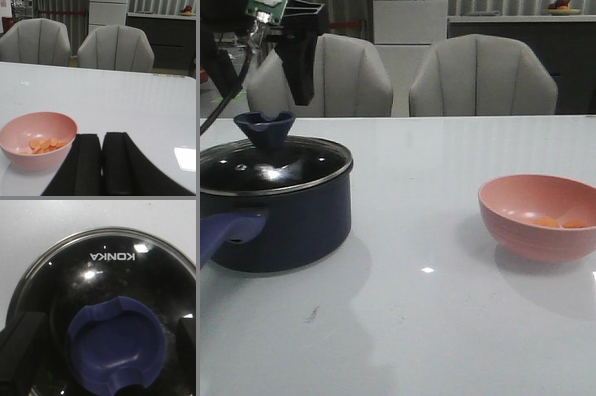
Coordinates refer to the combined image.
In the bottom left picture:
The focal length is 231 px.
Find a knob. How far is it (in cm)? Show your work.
Position in the image: (116, 346)
Edges: (69, 362), (164, 331)
Size in the image = sqrt((164 - 69)**2 + (362 - 331)**2) = 100 px
Physical size ~ 6.0 cm
Distance = focal length * physical size / size in the image = 231 * 6.0 / 100 = 13.9 cm
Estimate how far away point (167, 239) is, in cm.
28.4
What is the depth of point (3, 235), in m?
0.28
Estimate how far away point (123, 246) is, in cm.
18.6
